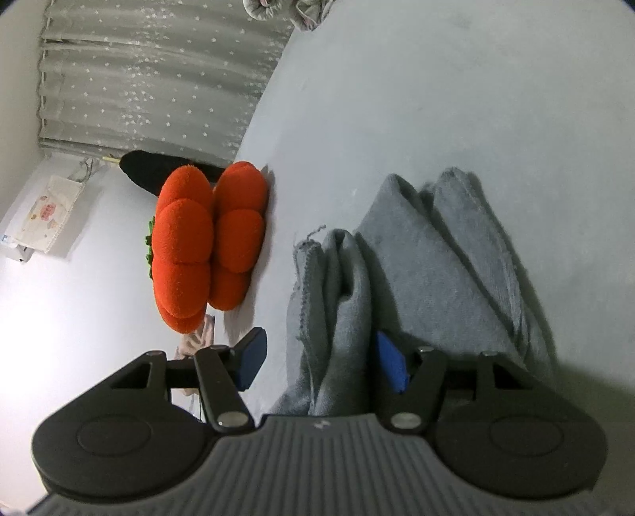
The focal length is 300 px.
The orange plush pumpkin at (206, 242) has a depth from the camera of 48 centimeters.
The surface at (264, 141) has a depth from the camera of 75 centimeters.
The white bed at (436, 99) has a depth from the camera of 19 centimeters.
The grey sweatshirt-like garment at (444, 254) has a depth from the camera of 13 centimeters.
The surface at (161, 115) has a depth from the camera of 177 centimeters.
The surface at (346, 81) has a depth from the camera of 34 centimeters.
